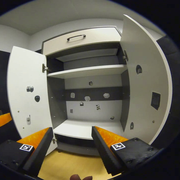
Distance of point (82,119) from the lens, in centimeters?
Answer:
approx. 63.6 centimetres
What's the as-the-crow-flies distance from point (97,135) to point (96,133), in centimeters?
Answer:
approx. 0.5 centimetres
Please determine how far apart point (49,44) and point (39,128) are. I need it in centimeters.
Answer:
approx. 57.5 centimetres
